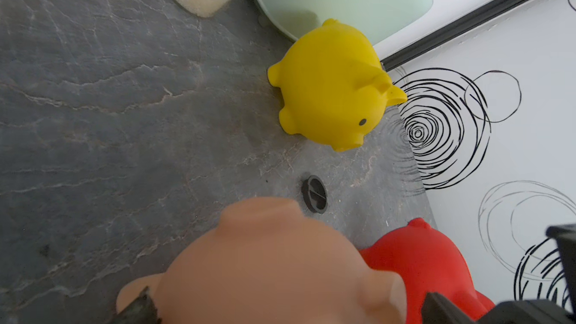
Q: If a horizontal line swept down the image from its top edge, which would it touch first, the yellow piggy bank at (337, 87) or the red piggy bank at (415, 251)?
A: The yellow piggy bank.
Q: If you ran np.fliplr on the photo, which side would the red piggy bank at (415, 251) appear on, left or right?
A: Left.
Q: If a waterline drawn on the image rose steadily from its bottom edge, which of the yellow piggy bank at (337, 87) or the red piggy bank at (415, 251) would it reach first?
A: The red piggy bank.
